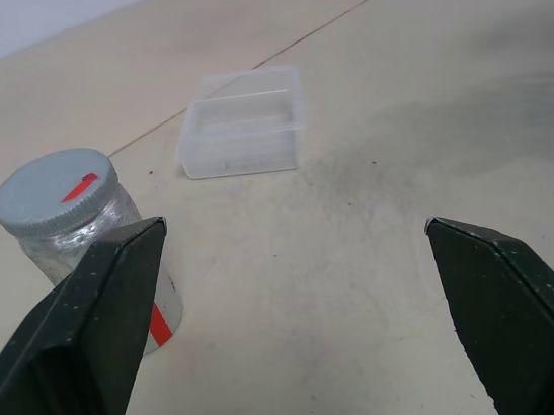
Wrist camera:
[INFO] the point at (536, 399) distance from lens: 7 centimeters.
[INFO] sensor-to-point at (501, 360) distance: 7 centimeters.
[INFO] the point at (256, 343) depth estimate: 22 centimeters.
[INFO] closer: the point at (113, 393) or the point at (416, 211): The point at (113, 393).
